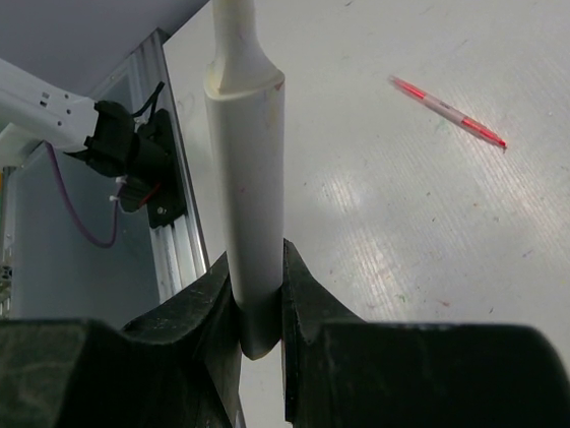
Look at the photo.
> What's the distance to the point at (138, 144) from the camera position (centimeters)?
55.6 cm
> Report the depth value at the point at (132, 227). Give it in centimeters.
63.5 cm
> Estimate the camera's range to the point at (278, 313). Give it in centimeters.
10.8 cm
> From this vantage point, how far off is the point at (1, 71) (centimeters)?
39.8 cm
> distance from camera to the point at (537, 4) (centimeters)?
37.3 cm
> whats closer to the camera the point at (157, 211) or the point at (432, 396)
the point at (432, 396)
